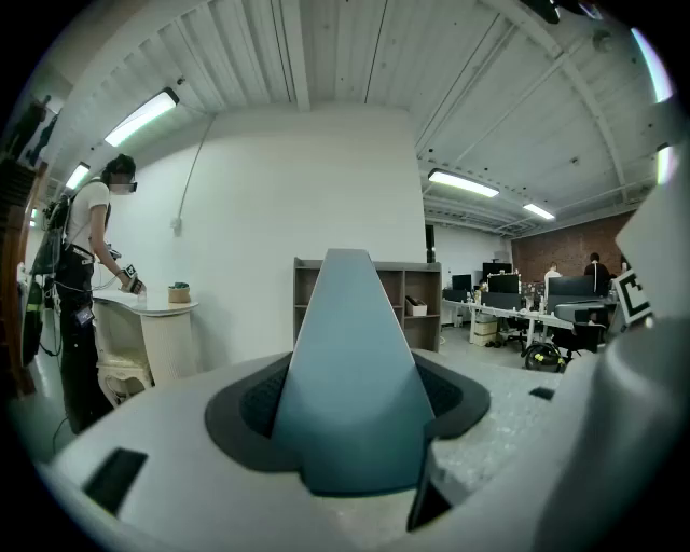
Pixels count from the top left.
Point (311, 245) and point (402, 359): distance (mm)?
~979 mm.
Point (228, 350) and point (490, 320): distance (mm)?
~3684 mm.
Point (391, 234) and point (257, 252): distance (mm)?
~892 mm.
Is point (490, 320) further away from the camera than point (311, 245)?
Yes.
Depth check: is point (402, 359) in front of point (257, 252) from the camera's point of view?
Yes.
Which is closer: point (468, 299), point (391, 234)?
Point (391, 234).
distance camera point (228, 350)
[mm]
~913 mm.
